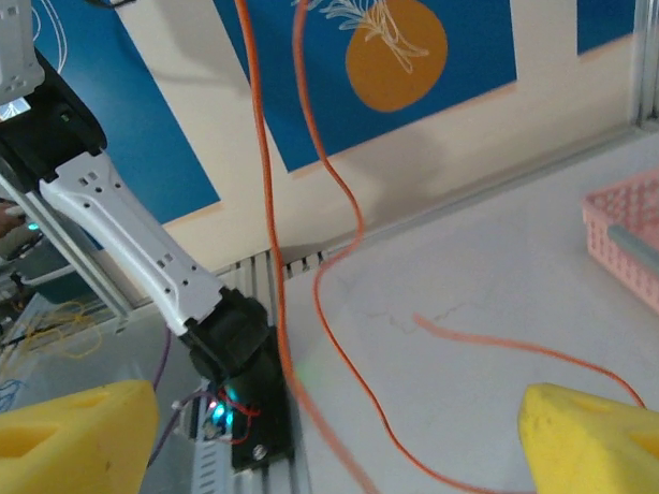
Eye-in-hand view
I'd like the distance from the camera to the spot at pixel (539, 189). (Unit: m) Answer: 0.658 m
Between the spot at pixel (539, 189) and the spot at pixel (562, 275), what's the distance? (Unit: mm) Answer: 201 mm
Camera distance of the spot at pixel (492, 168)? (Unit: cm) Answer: 77.9 cm
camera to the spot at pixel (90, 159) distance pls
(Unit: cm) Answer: 40.3 cm
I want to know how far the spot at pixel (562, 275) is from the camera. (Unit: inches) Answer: 20.0 in
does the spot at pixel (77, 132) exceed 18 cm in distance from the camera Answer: yes
